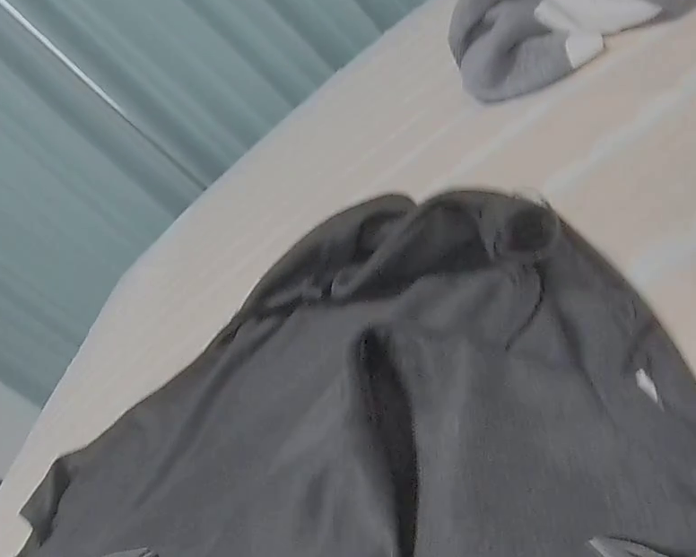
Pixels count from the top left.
distance from camera to the spot at (x=507, y=221)?
=> About 14.0 cm.
Need depth of the spot at (x=47, y=484) from the camera.
=> About 40.5 cm.
Find which of the spot at (x=99, y=145) and the spot at (x=321, y=365) lies farther from the camera.
=> The spot at (x=99, y=145).
